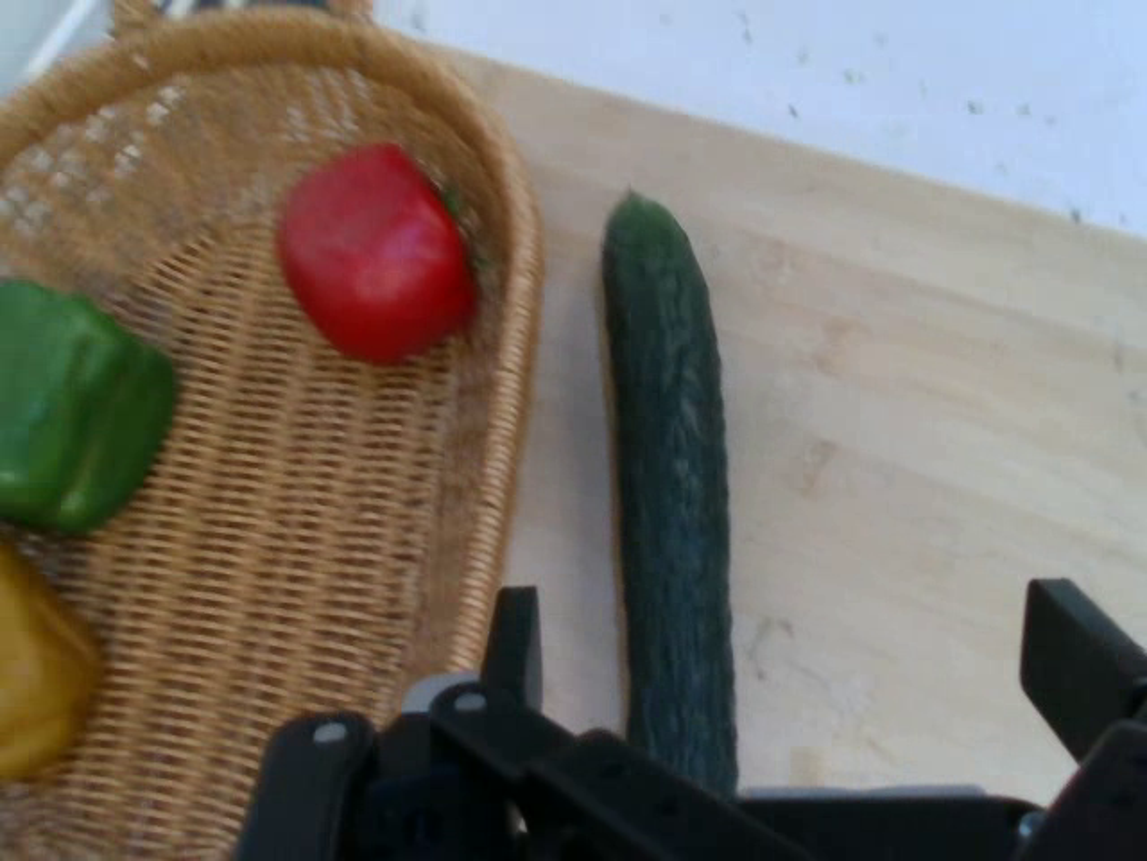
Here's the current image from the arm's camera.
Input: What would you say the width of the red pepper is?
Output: Close to 2.4 in.
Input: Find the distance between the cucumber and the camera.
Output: The depth is 13.6 in.
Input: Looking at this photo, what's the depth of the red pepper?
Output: Depth: 14.6 in.
